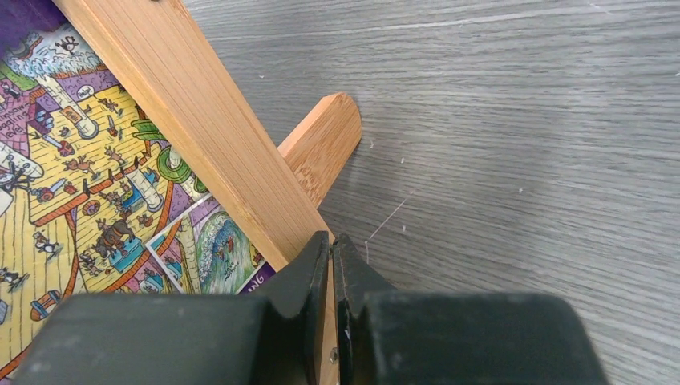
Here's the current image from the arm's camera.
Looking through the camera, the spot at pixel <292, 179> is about 134 mm away.
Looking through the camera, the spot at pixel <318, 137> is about 165 mm away.
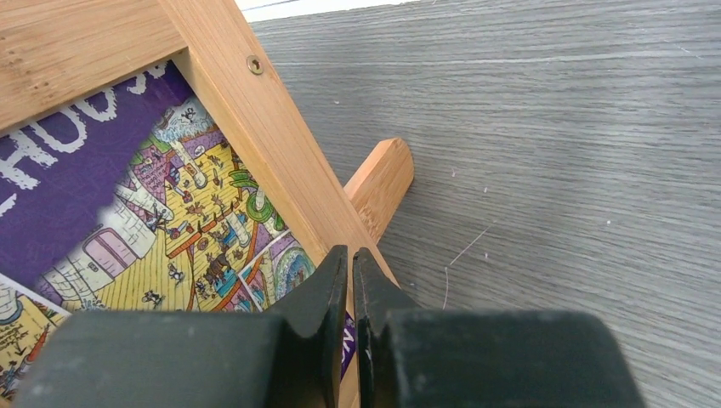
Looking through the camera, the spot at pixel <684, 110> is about 151 mm away.
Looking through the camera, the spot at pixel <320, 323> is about 71 mm away.
